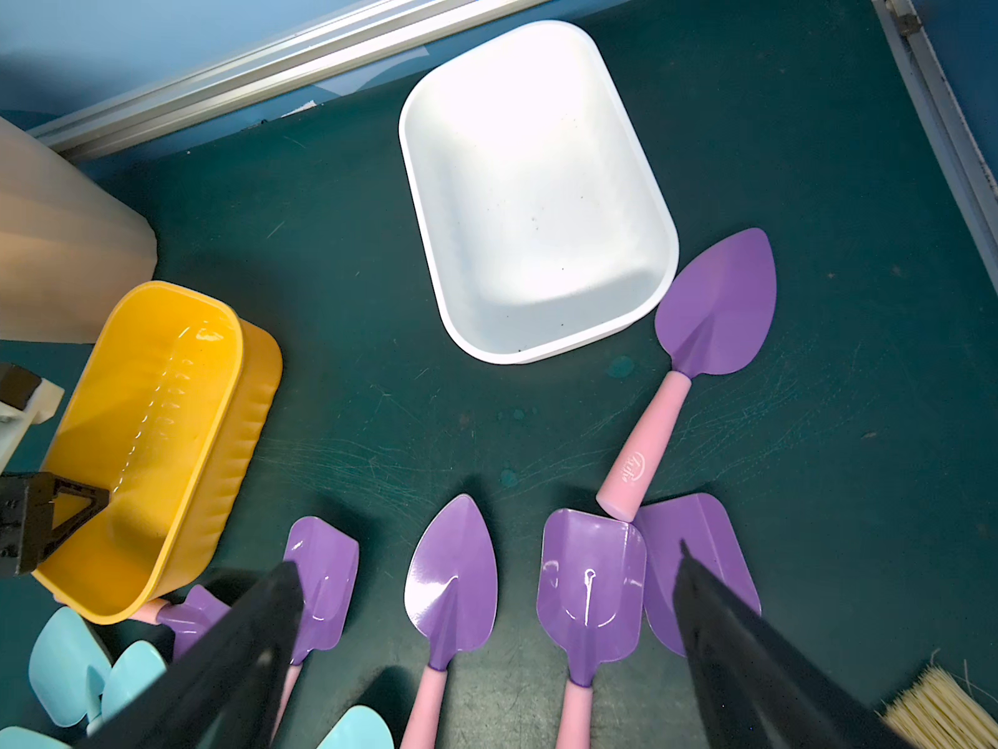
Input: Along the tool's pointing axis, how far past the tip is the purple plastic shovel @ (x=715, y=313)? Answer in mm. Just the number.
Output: 225
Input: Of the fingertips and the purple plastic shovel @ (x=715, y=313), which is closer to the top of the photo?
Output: the purple plastic shovel @ (x=715, y=313)
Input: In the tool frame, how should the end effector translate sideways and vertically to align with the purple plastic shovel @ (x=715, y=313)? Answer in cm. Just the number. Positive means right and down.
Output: [+16.8, +2.3]
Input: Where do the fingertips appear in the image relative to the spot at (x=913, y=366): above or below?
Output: below
